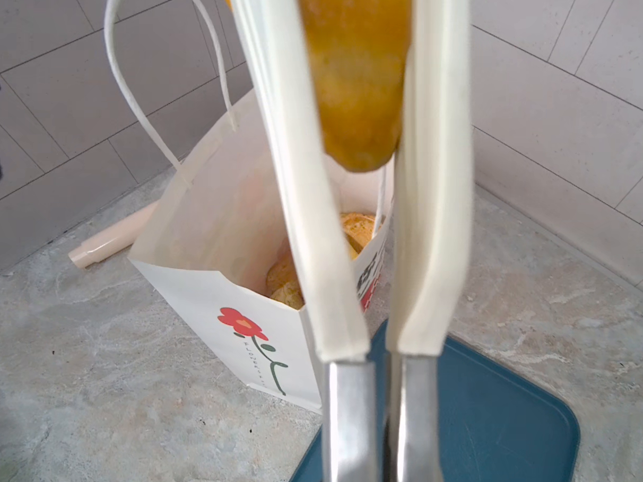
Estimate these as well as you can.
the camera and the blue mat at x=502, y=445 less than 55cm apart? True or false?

true

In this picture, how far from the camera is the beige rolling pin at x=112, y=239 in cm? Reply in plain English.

Roughly 55.2cm from the viewpoint.

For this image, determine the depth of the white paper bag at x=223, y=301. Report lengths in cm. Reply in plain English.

The depth is 23.9cm.

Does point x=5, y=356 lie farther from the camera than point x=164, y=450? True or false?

true

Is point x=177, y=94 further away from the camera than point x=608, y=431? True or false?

true

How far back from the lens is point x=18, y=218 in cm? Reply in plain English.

About 60.3cm.

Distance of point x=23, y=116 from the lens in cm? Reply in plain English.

Somewhere near 55.9cm.

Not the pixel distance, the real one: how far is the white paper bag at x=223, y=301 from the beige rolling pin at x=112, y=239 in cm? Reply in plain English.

It comes to 38.6cm.

